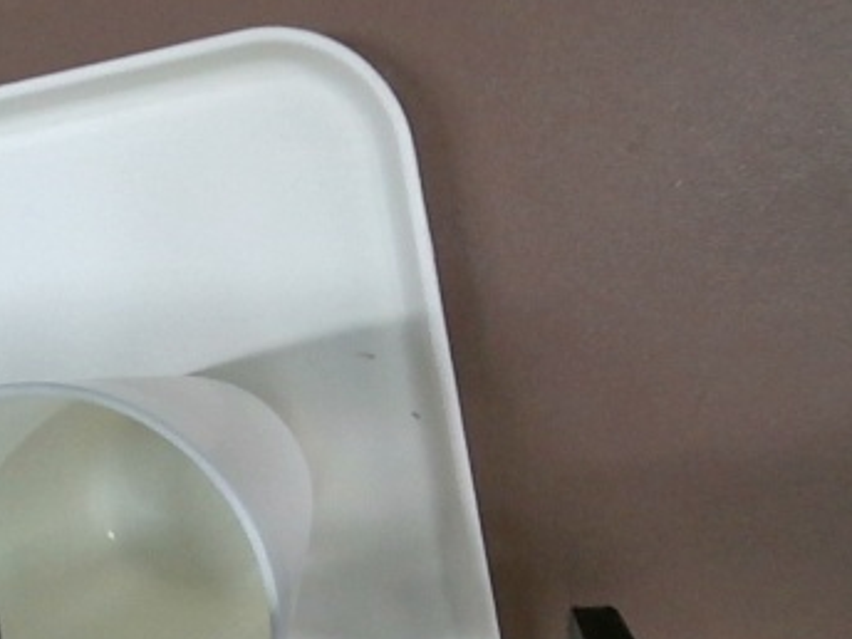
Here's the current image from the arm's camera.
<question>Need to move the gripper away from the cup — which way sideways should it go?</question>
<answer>Right</answer>
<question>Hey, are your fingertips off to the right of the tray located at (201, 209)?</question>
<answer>Yes</answer>
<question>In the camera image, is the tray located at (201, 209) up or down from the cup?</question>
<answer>Up</answer>
